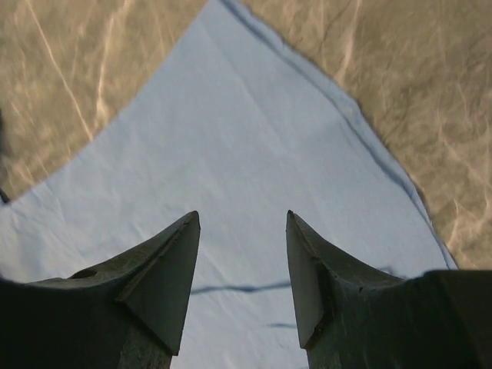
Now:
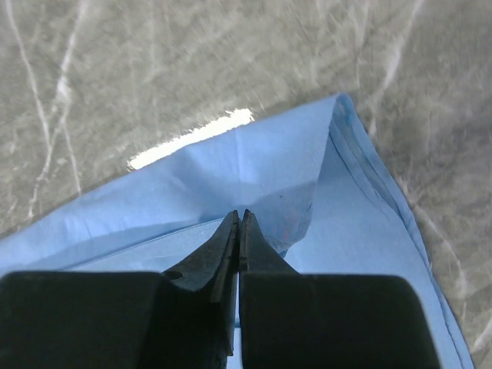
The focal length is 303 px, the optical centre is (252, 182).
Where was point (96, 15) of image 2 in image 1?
[118, 46]
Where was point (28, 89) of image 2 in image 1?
[73, 112]
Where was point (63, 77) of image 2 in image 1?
[99, 98]
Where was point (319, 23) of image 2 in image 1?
[288, 25]
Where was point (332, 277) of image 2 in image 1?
on the gripper
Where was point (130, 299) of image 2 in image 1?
on the gripper
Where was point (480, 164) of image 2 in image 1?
[426, 112]
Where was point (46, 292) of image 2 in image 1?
on the gripper
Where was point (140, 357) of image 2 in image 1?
on the gripper
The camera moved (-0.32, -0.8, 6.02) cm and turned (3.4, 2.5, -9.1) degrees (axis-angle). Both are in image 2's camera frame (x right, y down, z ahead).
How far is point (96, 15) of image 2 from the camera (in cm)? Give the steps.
In image 1: (118, 46)
Lens distortion: small
With the camera's turn undone = (118, 46) rotated by (-3.4, -2.5, 9.1) degrees = (128, 45)
Parallax in x = 128 - 96 = 32 px
Pixels from centre = 128 - 252 = -124 px
Depth = (focal length * move right - pixels from centre * move ahead) / parallax = (303 * (-0.32) - (-124) * 6.02) / 32 = (-96.96 - (-746.48)) / 32 = 649.52 / 32 = 20.3 cm
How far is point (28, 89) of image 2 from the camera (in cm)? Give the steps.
In image 1: (73, 112)
Lens distortion: small
With the camera's turn undone = (73, 112) rotated by (-3.4, -2.5, 9.1) degrees = (70, 100)
Parallax in x = 70 - 28 = 42 px
Pixels from centre = 70 - 252 = -182 px
Depth = (focal length * move right - pixels from centre * move ahead) / parallax = (303 * (-0.32) - (-182) * 6.02) / 42 = (-96.96 - (-1095.64)) / 42 = 998.68 / 42 = 23.8 cm
